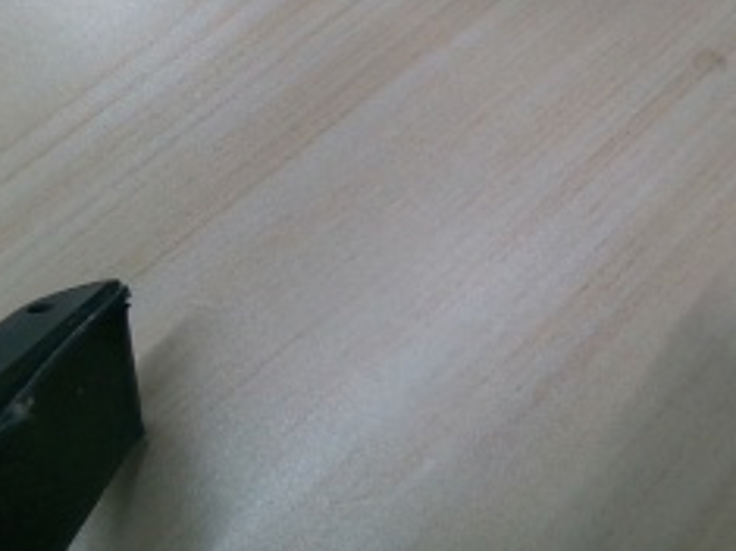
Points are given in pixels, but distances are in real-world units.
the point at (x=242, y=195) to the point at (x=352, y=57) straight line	0.04 meters
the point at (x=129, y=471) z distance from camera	0.10 meters
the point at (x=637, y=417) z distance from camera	0.10 meters
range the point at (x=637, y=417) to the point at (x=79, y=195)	0.10 meters
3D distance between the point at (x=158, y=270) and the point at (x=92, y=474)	0.04 meters
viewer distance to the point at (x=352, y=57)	0.13 meters
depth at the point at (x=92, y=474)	0.08 meters
